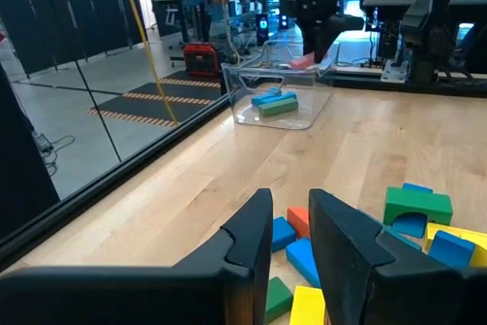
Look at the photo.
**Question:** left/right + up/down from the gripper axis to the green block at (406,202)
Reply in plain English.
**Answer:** Shift 0.135 m to the right and 0.096 m down.

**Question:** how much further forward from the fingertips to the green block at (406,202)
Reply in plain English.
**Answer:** About 0.179 m.

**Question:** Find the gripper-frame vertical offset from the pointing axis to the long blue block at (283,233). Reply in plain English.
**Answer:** 0.121 m down in the wrist view.

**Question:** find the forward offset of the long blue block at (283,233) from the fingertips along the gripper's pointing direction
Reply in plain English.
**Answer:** 0.164 m from the fingertips.

